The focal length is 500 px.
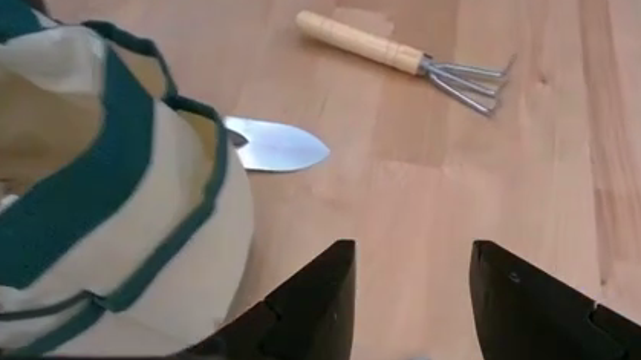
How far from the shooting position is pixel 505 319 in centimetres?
8.3

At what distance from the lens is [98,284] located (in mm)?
161

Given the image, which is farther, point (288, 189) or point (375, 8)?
point (375, 8)

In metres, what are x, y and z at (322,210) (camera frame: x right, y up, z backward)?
(0.002, -0.018, -0.300)

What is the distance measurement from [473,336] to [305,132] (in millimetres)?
160

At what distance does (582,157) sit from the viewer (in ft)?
1.016

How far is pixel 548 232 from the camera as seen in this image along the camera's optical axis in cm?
28.5

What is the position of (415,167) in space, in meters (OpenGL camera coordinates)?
(0.061, 0.008, -0.312)

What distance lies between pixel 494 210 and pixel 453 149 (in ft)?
0.160

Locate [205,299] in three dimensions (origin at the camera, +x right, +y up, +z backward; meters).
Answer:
(-0.049, -0.051, -0.218)

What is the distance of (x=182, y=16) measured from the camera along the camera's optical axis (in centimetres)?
38.5

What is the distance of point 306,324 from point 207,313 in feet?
0.558

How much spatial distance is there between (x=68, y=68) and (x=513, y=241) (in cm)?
24.0

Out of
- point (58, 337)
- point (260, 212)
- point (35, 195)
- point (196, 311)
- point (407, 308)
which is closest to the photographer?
point (35, 195)

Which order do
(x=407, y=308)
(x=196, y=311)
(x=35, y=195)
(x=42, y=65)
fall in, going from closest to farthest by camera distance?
1. (x=35, y=195)
2. (x=42, y=65)
3. (x=196, y=311)
4. (x=407, y=308)

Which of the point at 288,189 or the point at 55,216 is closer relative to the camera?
the point at 55,216

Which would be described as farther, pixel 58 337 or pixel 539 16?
pixel 539 16

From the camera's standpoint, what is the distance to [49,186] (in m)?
0.138

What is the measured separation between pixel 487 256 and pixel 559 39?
32.9 cm

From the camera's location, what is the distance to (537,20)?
0.371 meters

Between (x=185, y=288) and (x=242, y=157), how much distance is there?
0.430ft

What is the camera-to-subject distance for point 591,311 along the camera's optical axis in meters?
0.069

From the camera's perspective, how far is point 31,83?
200mm
